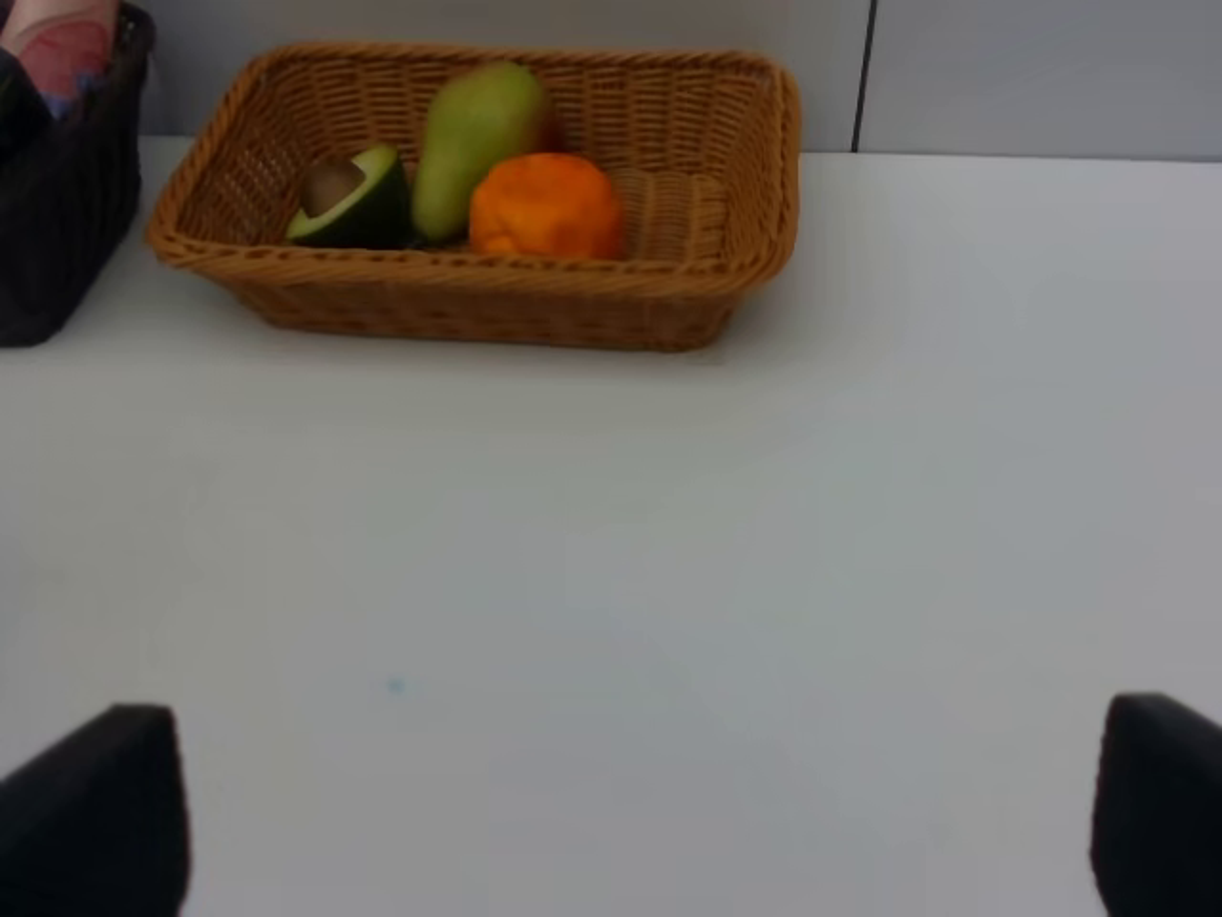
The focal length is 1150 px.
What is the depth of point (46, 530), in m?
0.493
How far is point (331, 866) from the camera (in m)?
0.388
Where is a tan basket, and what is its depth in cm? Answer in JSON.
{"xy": [694, 132], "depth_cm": 63.0}
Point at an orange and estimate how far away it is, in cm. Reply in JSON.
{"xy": [554, 205], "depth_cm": 53.2}
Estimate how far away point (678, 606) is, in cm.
45.8
